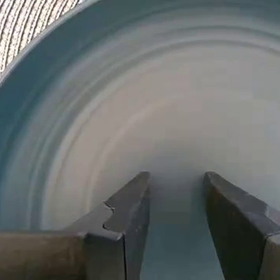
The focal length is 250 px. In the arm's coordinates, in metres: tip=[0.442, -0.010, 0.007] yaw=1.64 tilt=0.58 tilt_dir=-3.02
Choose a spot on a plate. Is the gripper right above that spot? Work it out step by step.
Plate: pixel (215, 101)
Where the gripper would land: (177, 187)
Error right in the picture ≈ 0.019 m
Error up in the picture ≈ 0.040 m
Picture right, in the arm's axes = (cos(yaw), sin(yaw)) = (cos(1.64), sin(1.64)) = (-0.069, 0.998)
Picture up, in the arm's axes = (-sin(yaw), cos(yaw)) = (-0.998, -0.069)
Move = error right · picture right + error up · picture up = 0.019 · (-0.069, 0.998) + 0.040 · (-0.998, -0.069) = (-0.041, 0.016) m
Goal = tip + move = (0.442, -0.010) + (-0.041, 0.016) = (0.401, 0.006) m
Distance to move = √((-0.041)² + 0.016²) = 0.044 m
Lined up (within 0.02 m)? 0.044 ≥ 0.02, so no
